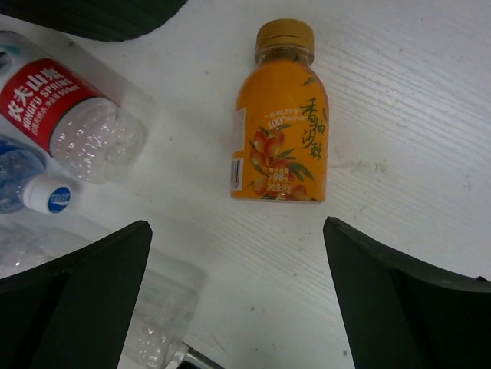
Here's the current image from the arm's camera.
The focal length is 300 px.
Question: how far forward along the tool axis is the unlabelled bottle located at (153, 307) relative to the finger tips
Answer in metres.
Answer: 0.019 metres

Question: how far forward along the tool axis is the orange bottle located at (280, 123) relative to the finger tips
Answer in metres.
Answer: 0.062 metres

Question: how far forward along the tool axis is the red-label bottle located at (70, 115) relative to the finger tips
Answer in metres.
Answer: 0.099 metres

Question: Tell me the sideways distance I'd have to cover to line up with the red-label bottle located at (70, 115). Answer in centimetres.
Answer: left by 12.2 centimetres

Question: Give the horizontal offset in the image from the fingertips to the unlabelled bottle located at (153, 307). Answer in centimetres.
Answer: left by 8.7 centimetres

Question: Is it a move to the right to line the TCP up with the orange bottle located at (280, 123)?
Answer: yes

